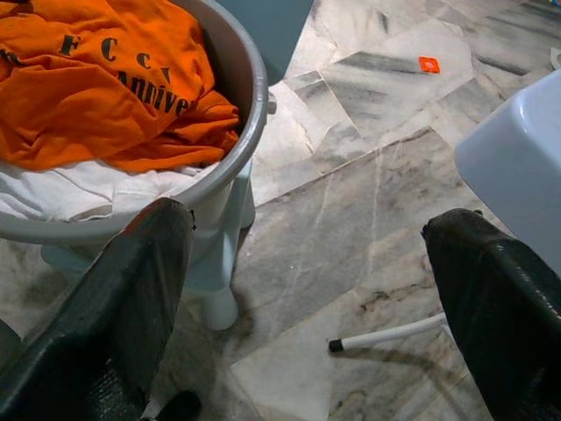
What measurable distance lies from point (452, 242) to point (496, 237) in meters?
0.012

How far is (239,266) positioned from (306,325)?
210 mm

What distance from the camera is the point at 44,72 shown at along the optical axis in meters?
0.269

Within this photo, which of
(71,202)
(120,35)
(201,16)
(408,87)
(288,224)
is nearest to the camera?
(71,202)

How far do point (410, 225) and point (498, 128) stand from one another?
0.823 metres

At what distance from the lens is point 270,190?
0.951 meters

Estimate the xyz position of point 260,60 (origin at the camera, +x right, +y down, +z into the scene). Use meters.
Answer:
(-0.023, -0.160, 0.374)

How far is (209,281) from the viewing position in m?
0.574

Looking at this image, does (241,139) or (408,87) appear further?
(408,87)

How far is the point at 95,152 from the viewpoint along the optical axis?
30.5cm

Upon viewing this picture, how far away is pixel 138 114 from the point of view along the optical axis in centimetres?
31.4

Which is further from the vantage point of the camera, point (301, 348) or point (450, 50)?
point (450, 50)

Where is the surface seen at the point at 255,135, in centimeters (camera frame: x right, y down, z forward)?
(-2.5, -7.1, 33.0)

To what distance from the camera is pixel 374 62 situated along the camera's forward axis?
117.6 centimetres

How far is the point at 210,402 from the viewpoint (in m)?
0.736

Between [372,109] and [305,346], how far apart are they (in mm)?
729

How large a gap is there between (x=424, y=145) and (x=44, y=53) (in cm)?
101.8

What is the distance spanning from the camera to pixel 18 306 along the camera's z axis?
75.8 cm

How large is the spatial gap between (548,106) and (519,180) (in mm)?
40

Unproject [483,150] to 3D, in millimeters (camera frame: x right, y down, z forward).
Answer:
(111, -34, 194)

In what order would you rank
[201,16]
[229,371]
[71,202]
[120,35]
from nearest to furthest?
[71,202]
[120,35]
[201,16]
[229,371]

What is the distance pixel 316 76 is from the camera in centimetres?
112.3

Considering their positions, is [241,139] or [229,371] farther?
[229,371]
